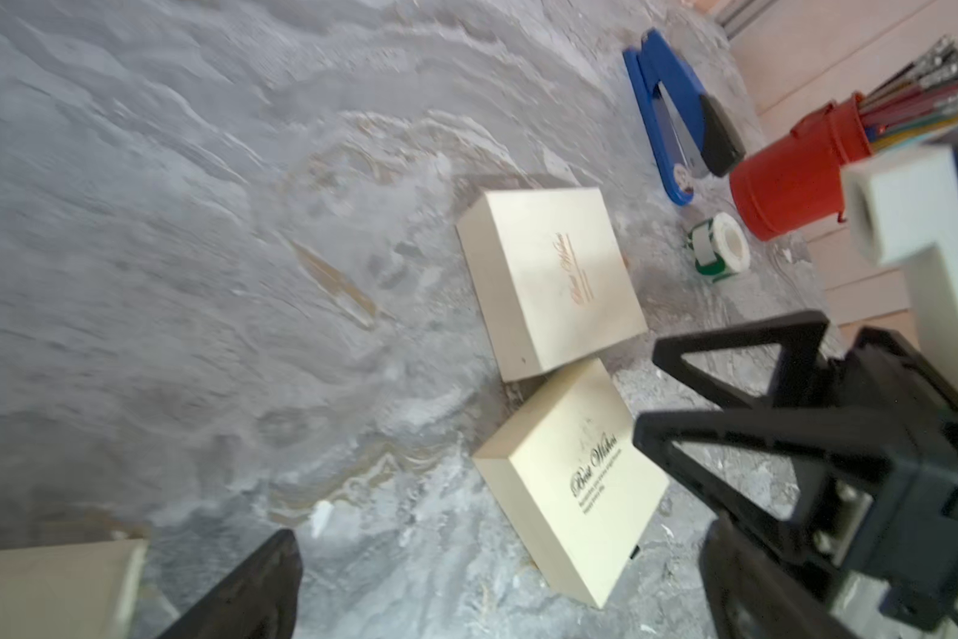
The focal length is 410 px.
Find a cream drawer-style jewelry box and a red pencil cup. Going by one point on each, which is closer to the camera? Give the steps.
Cream drawer-style jewelry box: at (549, 273), depth ≈ 21.7 cm
Red pencil cup: at (787, 182), depth ≈ 39.6 cm
Compare the depths: 21.7 < 39.6
Closer: cream drawer-style jewelry box
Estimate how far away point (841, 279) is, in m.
0.549
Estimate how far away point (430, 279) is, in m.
0.218
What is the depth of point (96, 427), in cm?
13.7
